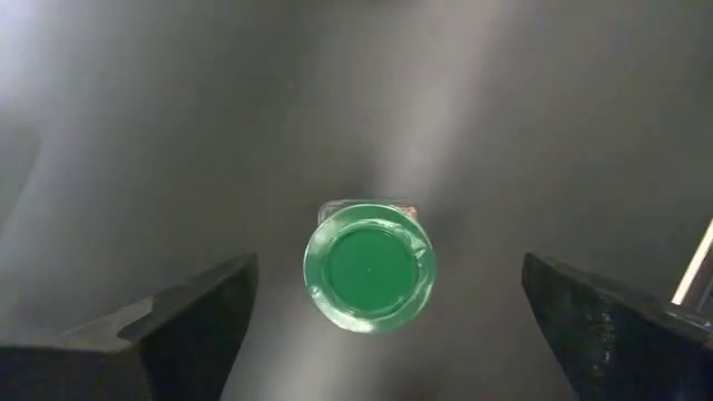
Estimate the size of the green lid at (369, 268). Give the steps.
True size ≈ 4.3 cm
Endpoints: (304, 268), (435, 268)
Apparent size = 435 − 304 = 131 px
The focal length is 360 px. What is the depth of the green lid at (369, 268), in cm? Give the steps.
Depth = focal length × true size ÷ apparent size = 360 × 4.3 ÷ 131 = 11.8 cm
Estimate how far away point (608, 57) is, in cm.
21.6
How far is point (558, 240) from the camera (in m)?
0.225
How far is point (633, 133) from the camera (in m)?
0.219
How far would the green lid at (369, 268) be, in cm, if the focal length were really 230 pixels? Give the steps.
Depth = focal length × true size ÷ apparent size = 230 × 4.3 ÷ 131 = 7.5 cm
